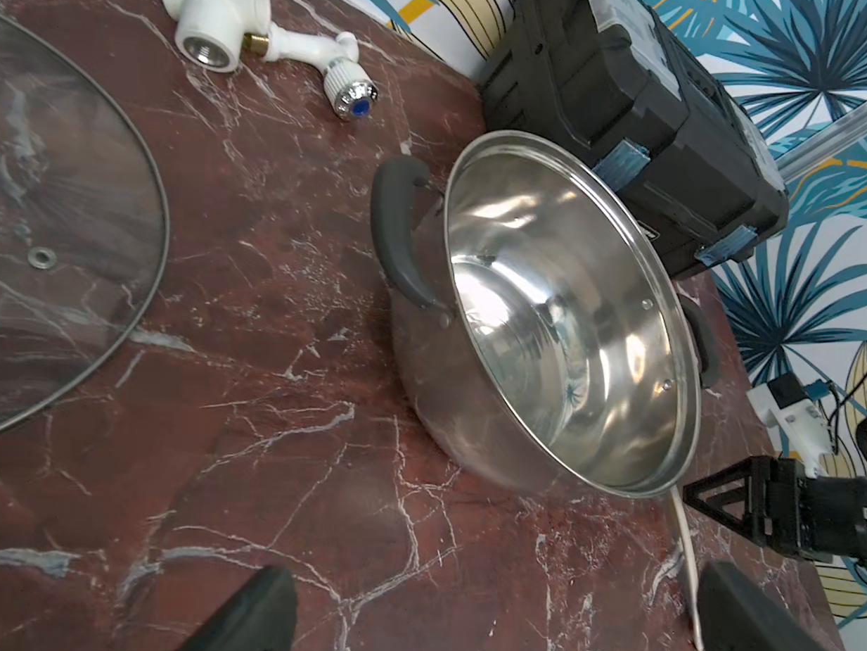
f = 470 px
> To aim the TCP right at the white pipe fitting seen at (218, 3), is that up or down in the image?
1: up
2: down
1: up
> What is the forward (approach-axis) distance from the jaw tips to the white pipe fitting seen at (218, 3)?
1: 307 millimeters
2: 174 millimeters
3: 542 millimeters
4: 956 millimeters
1: 307 millimeters
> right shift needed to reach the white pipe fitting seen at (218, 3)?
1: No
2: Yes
1: No
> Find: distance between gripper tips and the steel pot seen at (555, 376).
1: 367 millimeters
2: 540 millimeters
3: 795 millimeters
1: 367 millimeters
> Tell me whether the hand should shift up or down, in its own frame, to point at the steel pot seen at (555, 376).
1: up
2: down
2: down
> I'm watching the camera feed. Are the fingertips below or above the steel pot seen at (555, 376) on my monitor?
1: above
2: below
2: below
